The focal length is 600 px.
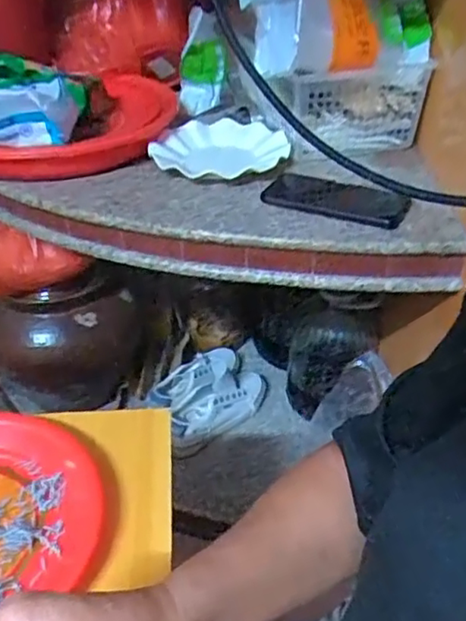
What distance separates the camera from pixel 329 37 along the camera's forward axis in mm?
789

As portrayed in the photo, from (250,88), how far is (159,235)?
1.388ft

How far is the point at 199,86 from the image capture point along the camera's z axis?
3.133 ft

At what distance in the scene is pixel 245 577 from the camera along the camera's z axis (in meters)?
0.329

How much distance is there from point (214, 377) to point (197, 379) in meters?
0.035

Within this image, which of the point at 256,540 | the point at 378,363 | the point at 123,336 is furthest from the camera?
the point at 123,336

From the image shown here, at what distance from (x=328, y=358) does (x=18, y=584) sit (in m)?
0.730

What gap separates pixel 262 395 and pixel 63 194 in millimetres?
586

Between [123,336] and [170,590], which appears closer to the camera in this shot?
[170,590]

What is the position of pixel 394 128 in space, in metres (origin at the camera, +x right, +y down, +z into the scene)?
(0.219, -0.246, 0.843)

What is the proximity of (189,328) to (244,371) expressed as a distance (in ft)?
0.478

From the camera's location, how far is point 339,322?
1009mm

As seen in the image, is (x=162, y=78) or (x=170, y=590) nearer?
(x=170, y=590)

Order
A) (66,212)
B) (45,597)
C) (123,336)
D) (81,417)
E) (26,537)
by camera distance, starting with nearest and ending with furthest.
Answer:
(45,597), (26,537), (81,417), (66,212), (123,336)

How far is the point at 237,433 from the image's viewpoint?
1.106 metres

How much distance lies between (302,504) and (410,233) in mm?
400

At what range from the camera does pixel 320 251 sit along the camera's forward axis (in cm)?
67.4

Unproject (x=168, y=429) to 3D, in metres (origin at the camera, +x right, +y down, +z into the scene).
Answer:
(-0.059, 0.109, 0.546)

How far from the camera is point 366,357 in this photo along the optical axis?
3.105 ft

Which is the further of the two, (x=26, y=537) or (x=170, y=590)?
(x=26, y=537)

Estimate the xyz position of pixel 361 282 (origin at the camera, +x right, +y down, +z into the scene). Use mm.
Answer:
(145, -31, 685)

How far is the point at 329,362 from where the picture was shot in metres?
1.067

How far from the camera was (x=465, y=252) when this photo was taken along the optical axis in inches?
26.05
